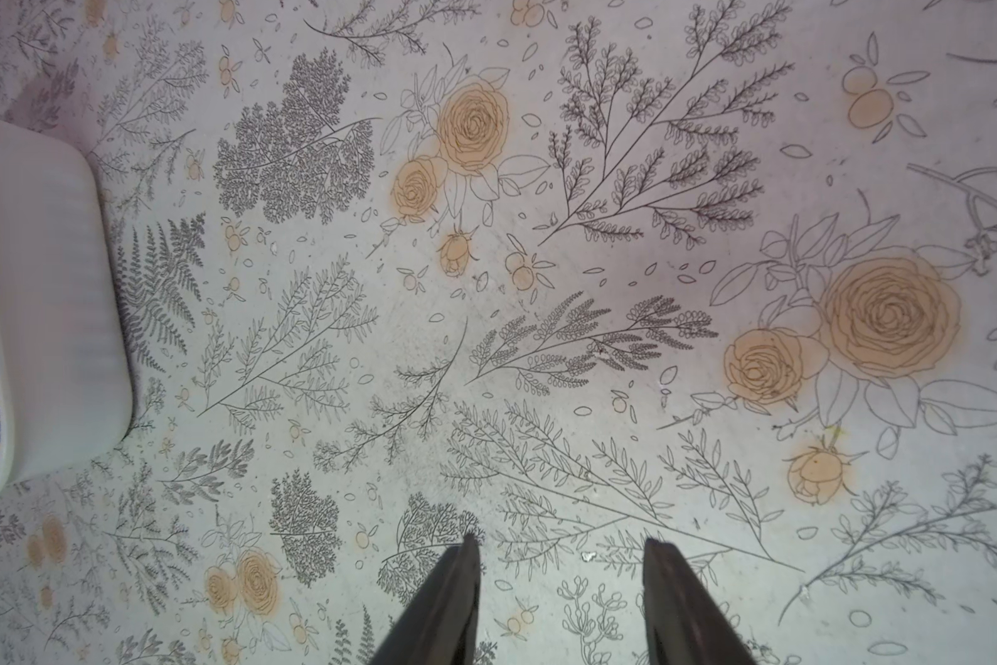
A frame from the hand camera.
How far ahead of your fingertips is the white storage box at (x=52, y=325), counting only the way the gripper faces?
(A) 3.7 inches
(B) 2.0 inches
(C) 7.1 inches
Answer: (C) 7.1 inches
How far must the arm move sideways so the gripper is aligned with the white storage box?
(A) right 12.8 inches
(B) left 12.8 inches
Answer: (B) left 12.8 inches
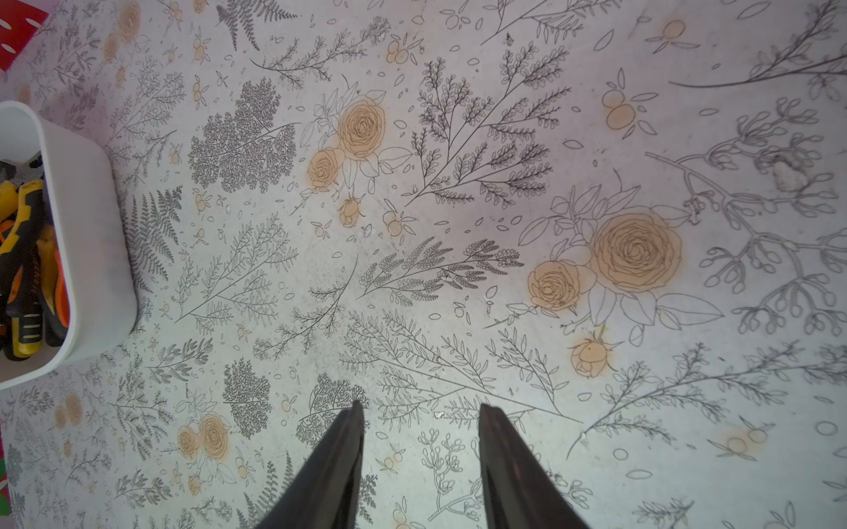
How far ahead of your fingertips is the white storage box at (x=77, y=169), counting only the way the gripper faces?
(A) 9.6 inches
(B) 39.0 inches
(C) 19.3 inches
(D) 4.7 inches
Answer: (A) 9.6 inches
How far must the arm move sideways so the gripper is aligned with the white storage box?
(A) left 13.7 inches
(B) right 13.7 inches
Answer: (A) left 13.7 inches
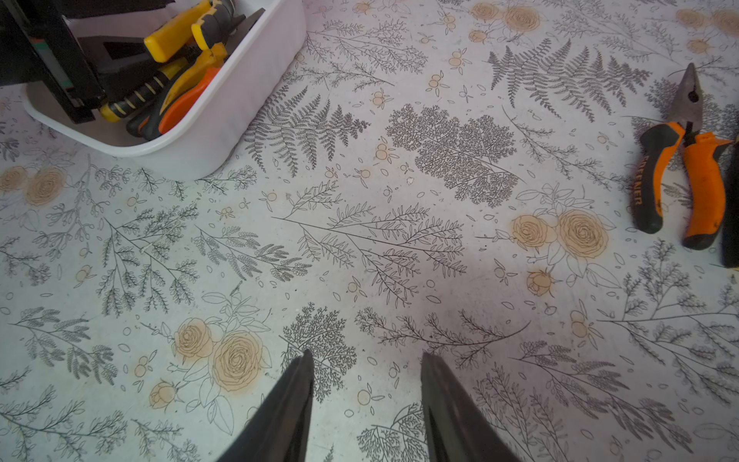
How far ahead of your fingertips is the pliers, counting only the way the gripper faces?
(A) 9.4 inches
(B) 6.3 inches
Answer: (B) 6.3 inches
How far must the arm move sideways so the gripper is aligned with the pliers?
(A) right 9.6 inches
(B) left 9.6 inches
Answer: (A) right 9.6 inches
